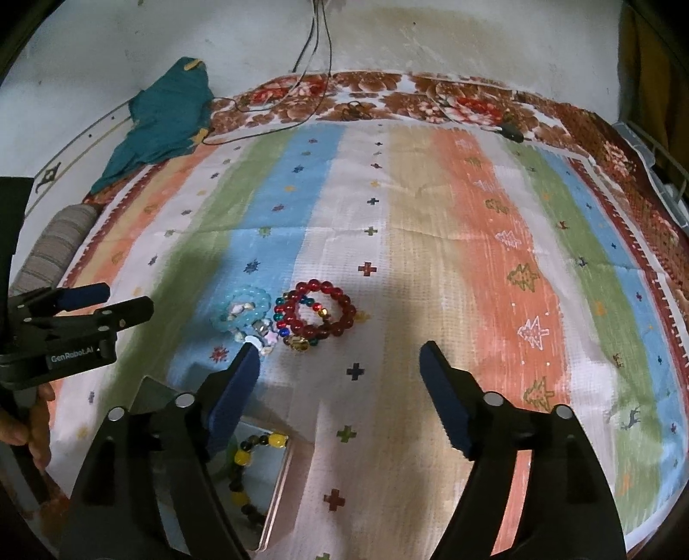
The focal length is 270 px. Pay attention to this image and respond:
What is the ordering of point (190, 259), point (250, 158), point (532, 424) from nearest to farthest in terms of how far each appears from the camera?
point (532, 424) < point (190, 259) < point (250, 158)

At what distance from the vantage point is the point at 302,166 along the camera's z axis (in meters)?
0.451

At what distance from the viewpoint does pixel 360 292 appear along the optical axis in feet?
0.905

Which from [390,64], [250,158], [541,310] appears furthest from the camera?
[390,64]

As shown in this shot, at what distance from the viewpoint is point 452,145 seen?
1.545 feet

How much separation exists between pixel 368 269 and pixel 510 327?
0.168m

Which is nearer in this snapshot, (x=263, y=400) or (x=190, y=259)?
(x=263, y=400)

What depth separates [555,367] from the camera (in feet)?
0.651

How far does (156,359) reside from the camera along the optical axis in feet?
0.786

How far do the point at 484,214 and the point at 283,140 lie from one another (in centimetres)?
45.8

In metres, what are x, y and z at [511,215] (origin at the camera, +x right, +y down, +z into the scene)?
(0.250, -0.098, 0.330)

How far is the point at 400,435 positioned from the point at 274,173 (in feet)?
1.475

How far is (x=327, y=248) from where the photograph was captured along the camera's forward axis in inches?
12.48

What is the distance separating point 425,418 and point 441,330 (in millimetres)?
87

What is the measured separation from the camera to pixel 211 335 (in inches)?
10.30

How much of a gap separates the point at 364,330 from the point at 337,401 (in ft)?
0.239

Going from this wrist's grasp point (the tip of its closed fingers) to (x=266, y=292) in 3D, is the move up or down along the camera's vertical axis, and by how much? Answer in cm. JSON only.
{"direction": "up", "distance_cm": 2.4}

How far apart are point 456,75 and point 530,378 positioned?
930mm

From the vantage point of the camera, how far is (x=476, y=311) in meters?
0.248

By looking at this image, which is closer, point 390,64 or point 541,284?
point 541,284

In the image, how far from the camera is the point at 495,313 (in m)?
0.244

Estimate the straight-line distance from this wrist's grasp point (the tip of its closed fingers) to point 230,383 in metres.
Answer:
0.061

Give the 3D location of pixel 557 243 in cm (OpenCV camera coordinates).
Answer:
(32.0, -5.7, 29.8)

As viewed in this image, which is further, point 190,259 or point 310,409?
point 190,259

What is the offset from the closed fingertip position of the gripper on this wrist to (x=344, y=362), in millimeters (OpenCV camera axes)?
(-1, 37, 104)

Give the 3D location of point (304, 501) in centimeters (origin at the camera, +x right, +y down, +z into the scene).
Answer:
(-3.1, 17.3, 15.4)

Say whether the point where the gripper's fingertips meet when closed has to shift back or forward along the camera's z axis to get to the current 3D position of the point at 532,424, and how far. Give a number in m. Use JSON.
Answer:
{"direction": "back", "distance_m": 0.069}
